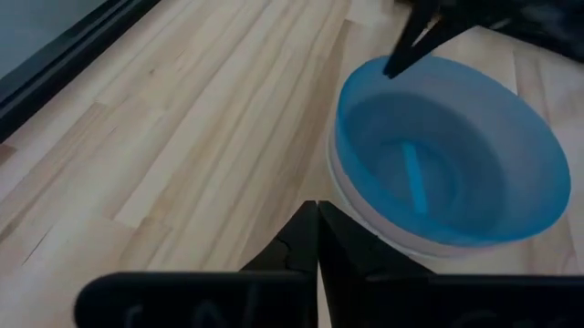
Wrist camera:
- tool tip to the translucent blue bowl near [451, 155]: 233 mm
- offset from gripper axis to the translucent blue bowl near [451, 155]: right: 144 mm, down: 33 mm
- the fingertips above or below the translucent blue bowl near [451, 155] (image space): below
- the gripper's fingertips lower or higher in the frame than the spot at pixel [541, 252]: higher
